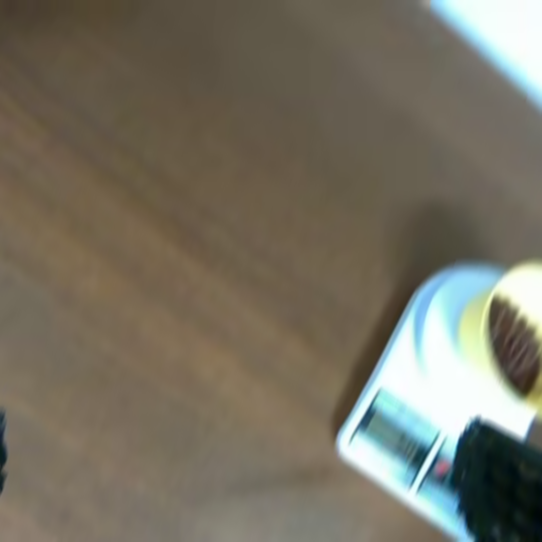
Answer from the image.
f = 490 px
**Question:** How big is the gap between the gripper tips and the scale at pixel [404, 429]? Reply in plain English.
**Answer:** Around 35.1 cm to the scale at pixel [404, 429].

